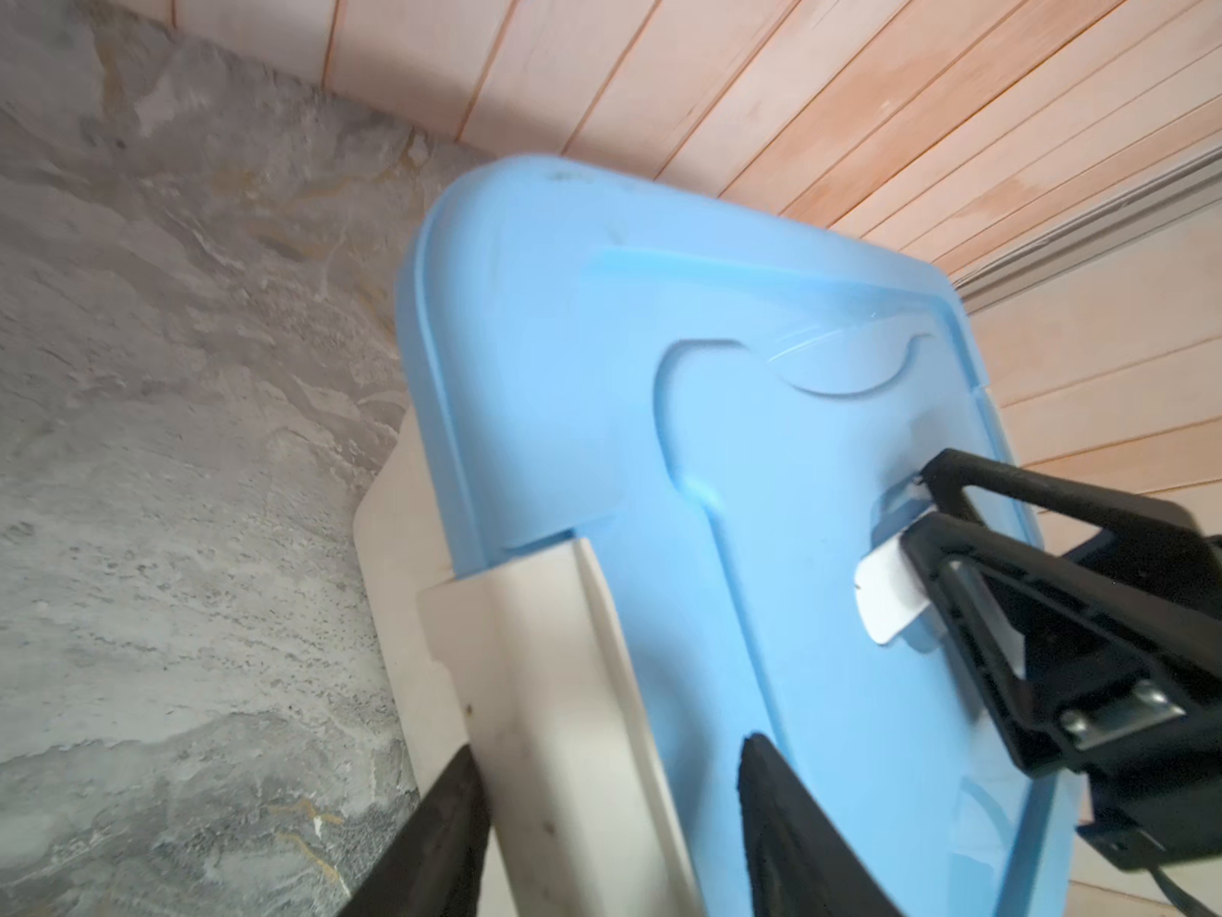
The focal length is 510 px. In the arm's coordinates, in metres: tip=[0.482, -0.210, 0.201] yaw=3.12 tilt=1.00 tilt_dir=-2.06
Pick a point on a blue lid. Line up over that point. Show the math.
Blue lid: at (692, 377)
Spot straight below the gripper: (609, 770)
Gap right in the picture ≈ 0.023 m
Gap up in the picture ≈ 0.085 m
Picture right, in the arm's axes = (cos(yaw), sin(yaw)) = (cos(3.12), sin(3.12)) = (-1.000, 0.022)
Picture up, in the arm's axes = (-sin(yaw), cos(yaw)) = (-0.022, -1.000)
Move = gap right × picture right + gap up × picture up = 0.023 × (-1.000, 0.022) + 0.085 × (-0.022, -1.000) = (-0.025, -0.084) m
New position = tip + move = (0.482, -0.210) + (-0.025, -0.084) = (0.457, -0.294) m
Length of the move = √((-0.025)² + (-0.084)²) = 0.088 m
Already lined up (within 0.02 m)? 0.088 ≥ 0.02, so no
